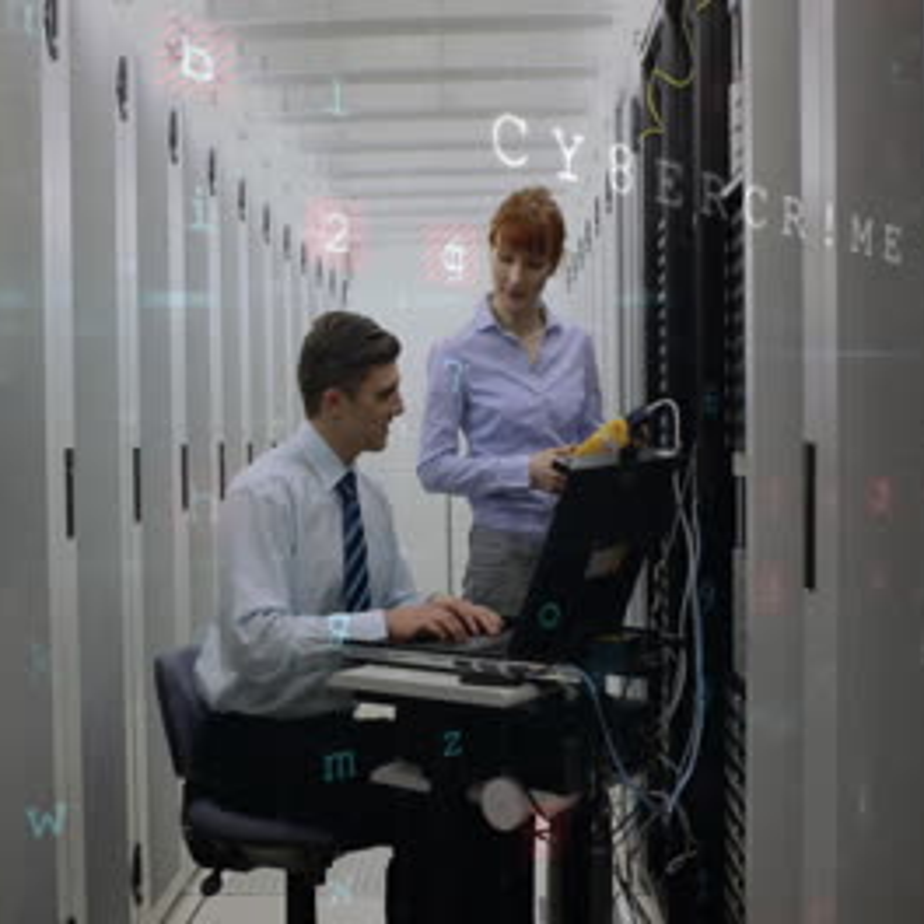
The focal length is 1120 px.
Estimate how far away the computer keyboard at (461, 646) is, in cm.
180.5
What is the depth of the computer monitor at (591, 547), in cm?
170.5
